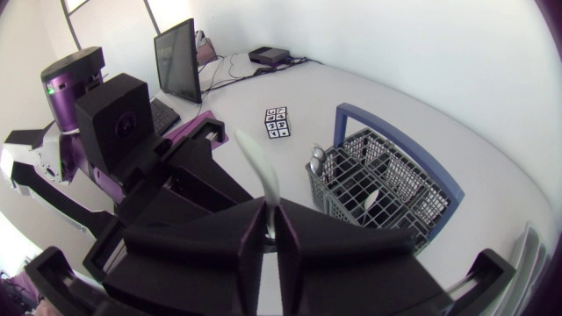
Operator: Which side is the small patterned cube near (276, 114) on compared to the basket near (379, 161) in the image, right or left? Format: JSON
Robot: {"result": "left"}
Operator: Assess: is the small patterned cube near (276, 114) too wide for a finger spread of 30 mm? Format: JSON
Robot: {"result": true}
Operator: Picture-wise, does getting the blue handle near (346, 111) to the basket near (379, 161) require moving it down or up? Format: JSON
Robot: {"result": "down"}
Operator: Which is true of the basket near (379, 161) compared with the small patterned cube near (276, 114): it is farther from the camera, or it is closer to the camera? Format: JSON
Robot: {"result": "closer"}
